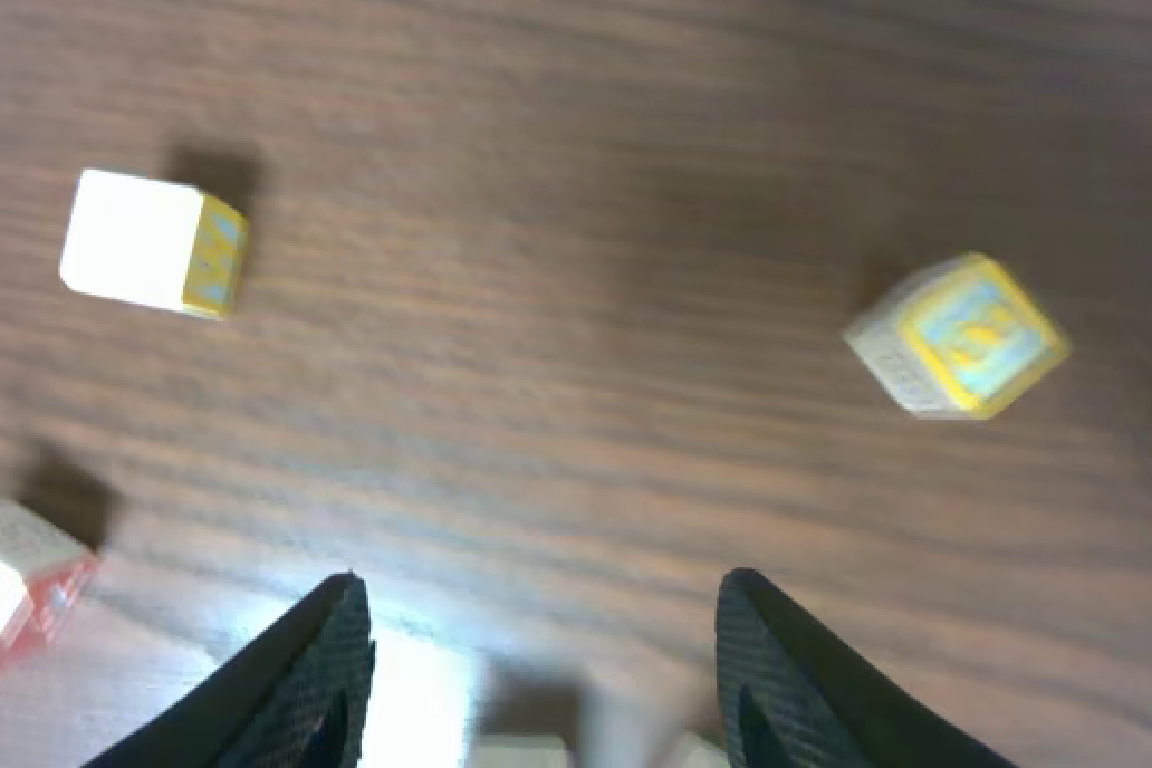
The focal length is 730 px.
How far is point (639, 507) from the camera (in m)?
0.205
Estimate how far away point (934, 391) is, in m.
0.181
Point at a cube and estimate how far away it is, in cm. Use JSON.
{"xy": [155, 240], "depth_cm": 18.1}
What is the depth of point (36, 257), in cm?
21.2
